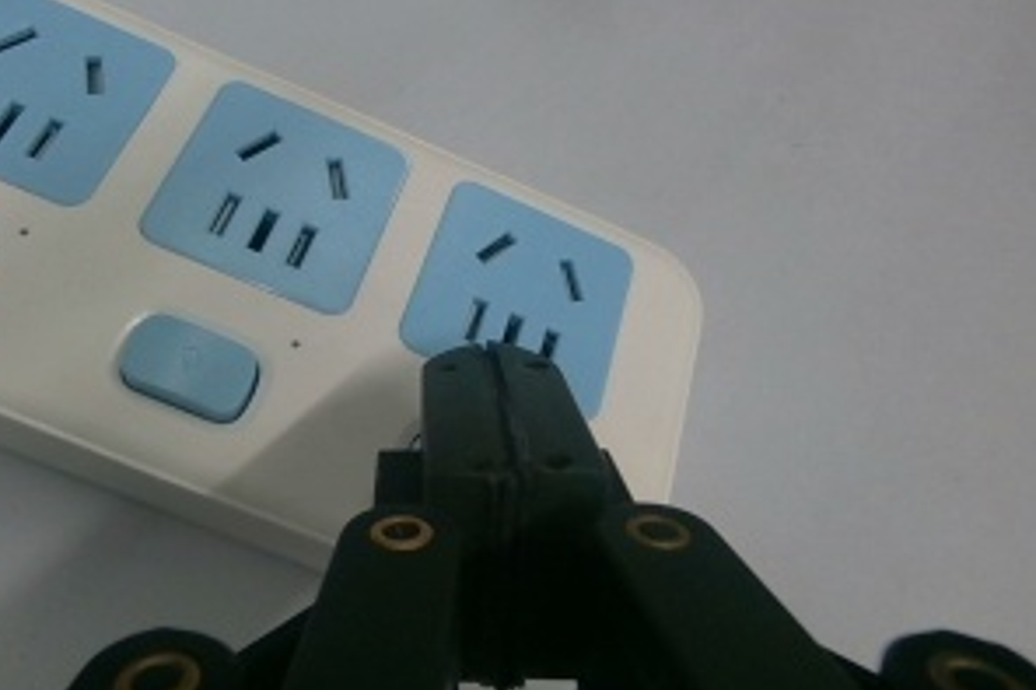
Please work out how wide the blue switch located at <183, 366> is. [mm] A grasp on the blue switch located at <183, 366> requires a jaw opening of about 12 millimeters.
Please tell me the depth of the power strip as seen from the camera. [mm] From where the picture was taken, the power strip is about 110 millimeters away.
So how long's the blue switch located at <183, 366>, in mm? At its longest, the blue switch located at <183, 366> measures roughly 19 millimeters.
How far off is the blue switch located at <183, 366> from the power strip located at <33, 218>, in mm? The power strip located at <33, 218> and the blue switch located at <183, 366> are 32 millimeters apart.
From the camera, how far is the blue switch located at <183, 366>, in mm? The blue switch located at <183, 366> has a depth from the camera of 107 millimeters.
